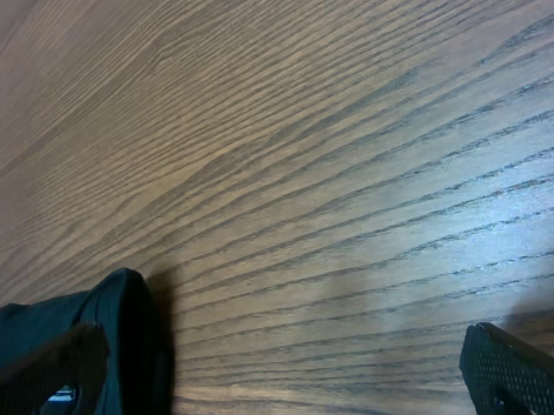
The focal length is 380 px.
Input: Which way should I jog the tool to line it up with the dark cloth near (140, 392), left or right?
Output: left
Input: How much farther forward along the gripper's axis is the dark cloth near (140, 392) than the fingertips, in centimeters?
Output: 6.9 cm
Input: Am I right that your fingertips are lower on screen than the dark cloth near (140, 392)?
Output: no
